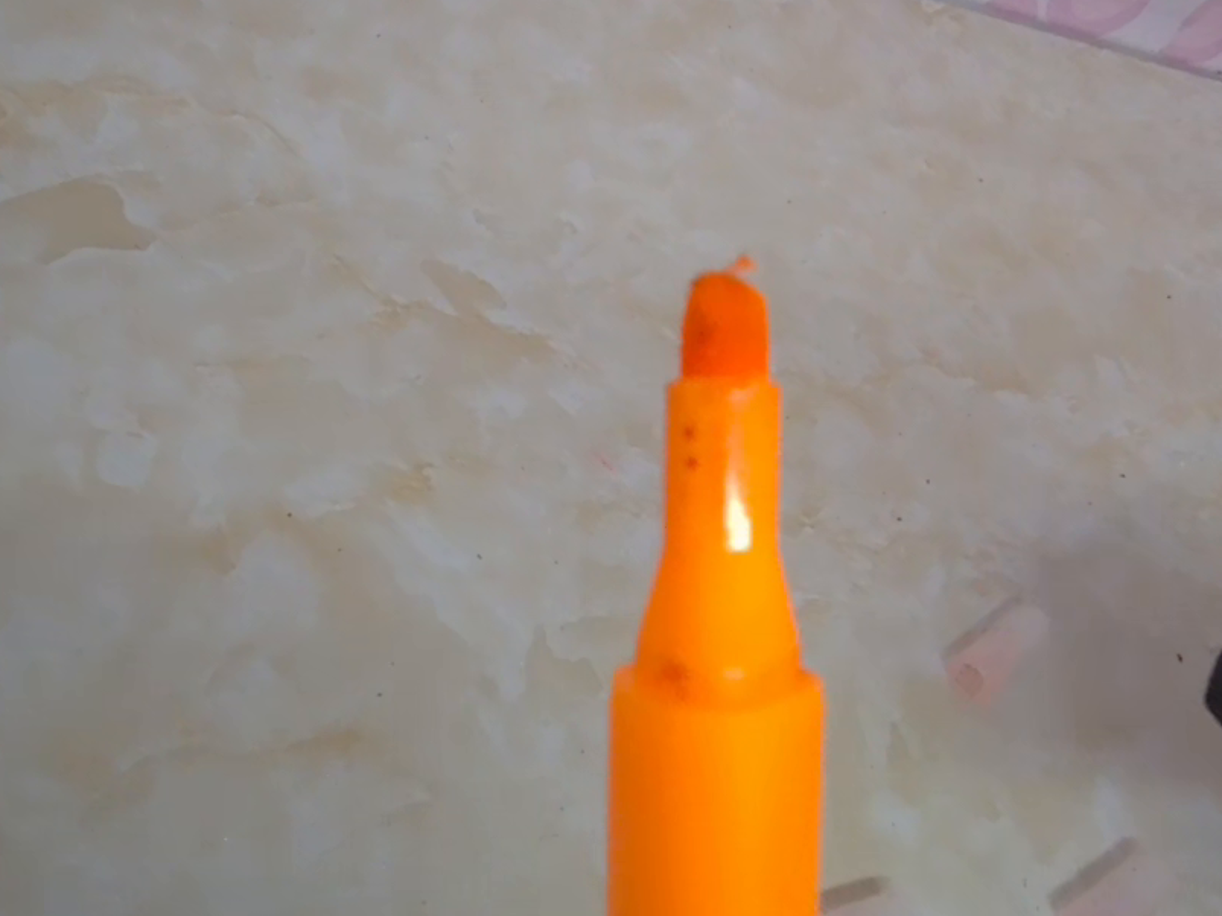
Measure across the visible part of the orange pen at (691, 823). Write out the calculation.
Actual size ≈ 1.4 cm
Edges: (609, 822), (821, 827)
Size in pixels = √((821 - 609)² + (827 - 822)²) = 212 px
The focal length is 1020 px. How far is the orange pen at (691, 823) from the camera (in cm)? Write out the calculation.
Distance from the camera = focal length × actual size / size in pixels = 1020 × 1.4 / 212 = 6.7 cm
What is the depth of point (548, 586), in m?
0.296
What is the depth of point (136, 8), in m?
0.352
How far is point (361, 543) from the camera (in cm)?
28.4
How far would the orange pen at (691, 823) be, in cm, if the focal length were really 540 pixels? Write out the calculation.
Distance from the camera = focal length × actual size / size in pixels = 540 × 1.4 / 212 = 3.6 cm
